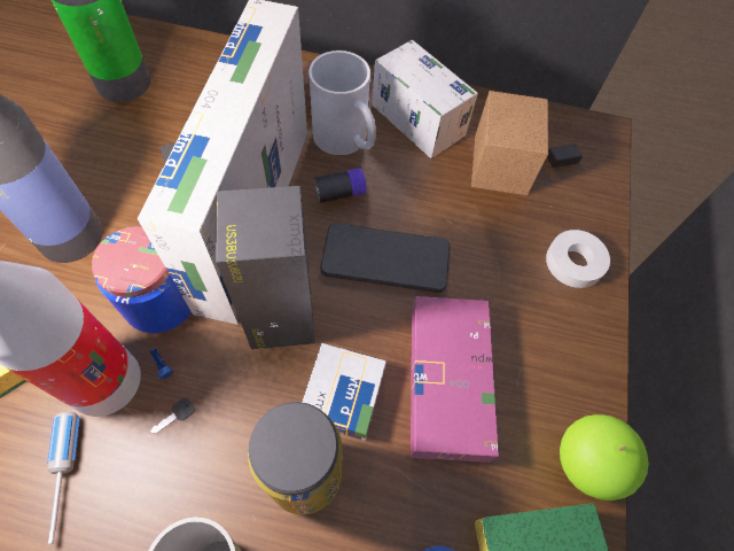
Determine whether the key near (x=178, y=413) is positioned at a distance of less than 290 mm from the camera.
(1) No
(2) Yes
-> 1
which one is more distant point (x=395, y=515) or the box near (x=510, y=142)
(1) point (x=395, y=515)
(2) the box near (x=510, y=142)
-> 2
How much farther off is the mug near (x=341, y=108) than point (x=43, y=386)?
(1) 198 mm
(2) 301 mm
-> 1
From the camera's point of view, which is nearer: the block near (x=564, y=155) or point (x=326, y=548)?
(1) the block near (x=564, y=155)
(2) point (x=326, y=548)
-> 2
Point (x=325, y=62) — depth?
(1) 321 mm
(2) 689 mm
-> 2
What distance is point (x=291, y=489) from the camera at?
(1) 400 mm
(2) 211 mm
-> 1
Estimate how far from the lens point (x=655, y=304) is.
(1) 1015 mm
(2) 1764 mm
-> 1
